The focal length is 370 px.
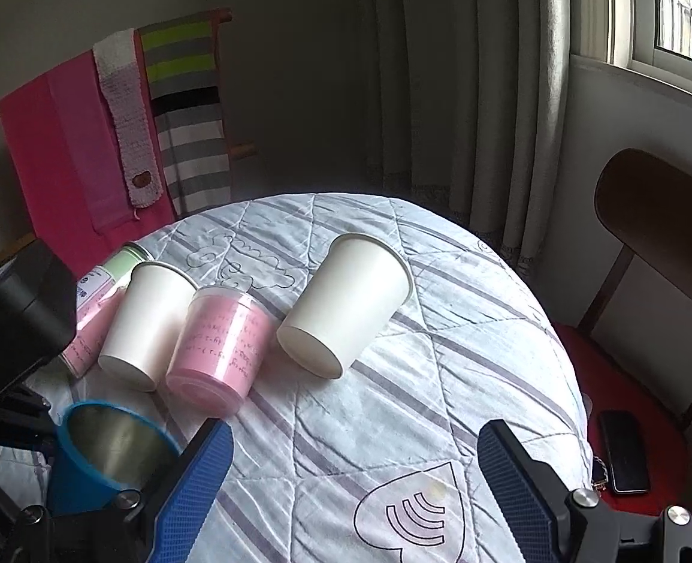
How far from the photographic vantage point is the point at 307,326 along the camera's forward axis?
220 millimetres

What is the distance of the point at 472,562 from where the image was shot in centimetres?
13.8

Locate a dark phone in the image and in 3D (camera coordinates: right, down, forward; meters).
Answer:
(622, 452), at (0.418, 0.241, 0.393)

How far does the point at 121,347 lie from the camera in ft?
0.740

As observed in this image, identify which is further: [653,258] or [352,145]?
[352,145]

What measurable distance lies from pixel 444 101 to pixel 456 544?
97.9 centimetres

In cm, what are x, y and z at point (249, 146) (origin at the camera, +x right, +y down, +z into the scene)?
(-29.7, -42.5, 107.2)

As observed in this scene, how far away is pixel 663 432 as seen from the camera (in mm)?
409

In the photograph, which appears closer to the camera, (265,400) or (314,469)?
(314,469)

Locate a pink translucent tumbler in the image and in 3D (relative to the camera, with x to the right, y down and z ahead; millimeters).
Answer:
[220,358], at (-77, 45, 212)

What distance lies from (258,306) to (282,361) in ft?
0.153

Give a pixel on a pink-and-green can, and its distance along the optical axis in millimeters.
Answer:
[100, 304], 274 millimeters

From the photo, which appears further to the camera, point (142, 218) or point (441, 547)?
point (142, 218)

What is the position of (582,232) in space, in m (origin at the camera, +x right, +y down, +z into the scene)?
(0.502, -0.119, 0.671)

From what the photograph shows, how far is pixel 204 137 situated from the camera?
0.983 metres

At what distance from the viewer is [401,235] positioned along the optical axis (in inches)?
15.36

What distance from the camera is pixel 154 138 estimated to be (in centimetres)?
91.9

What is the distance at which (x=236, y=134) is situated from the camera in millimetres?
1241

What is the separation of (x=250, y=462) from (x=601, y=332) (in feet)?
2.513

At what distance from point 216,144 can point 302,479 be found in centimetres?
104.1
